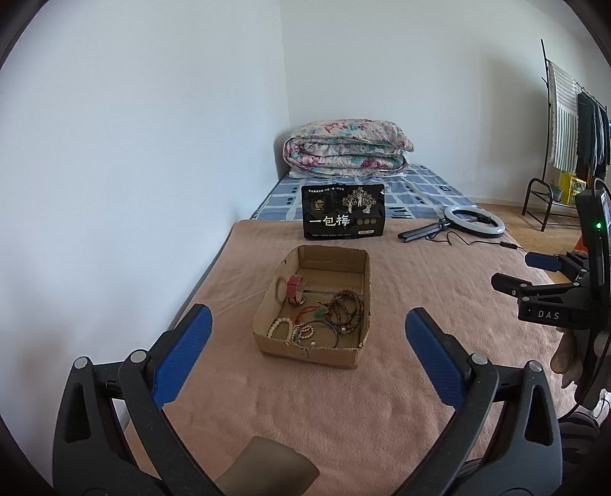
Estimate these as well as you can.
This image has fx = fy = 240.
Depth-wise, of pixel column 493, row 297 and pixel column 334, row 135, the nearer is pixel column 493, row 297.
Depth-wise, of pixel column 403, row 112 and pixel column 456, row 229, the nearer is pixel column 456, row 229.
Depth-wise, of pixel column 345, row 243 and pixel column 174, row 240, the nearer is pixel column 174, row 240.
The depth at pixel column 440, row 140 is 150.4 cm.
The vector from pixel column 440, row 140 to pixel column 345, row 243 has a length of 150.1 cm.
